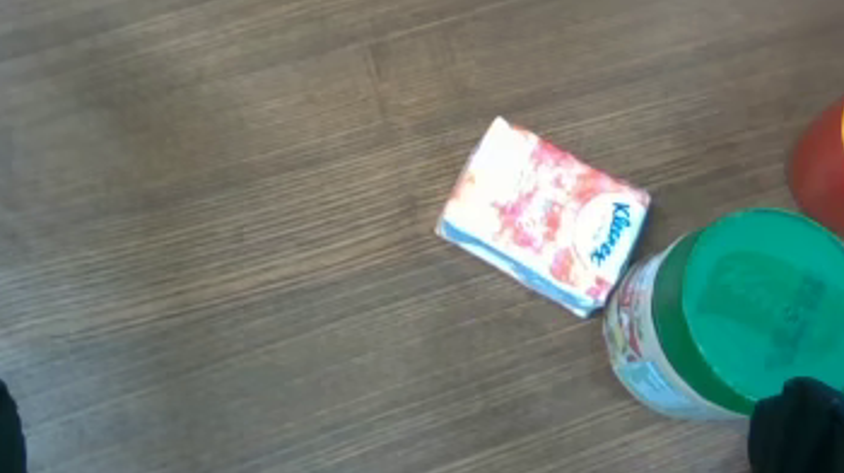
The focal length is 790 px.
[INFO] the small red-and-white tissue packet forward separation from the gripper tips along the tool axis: 0.200 m
